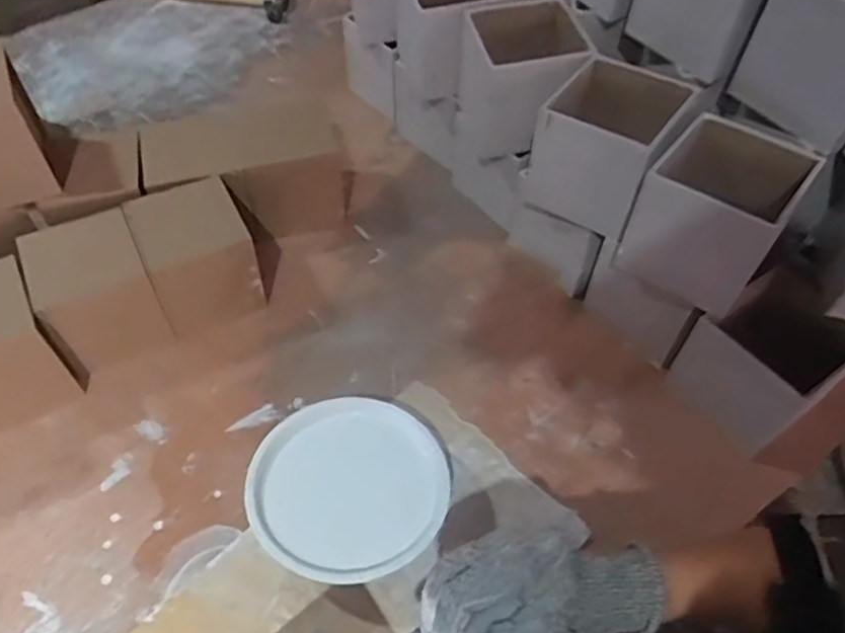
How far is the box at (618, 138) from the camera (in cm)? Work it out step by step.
Opposite edges: (651, 70), (553, 216)
True span ≈ 17.3 cm
Span in the image = √((651 - 553)² + (216 - 70)²) = 176 px
Focal length ≈ 670 px
Distance from the camera = focal length · true span / span in the image = 670 · 17.3 / 176 = 65.9 cm
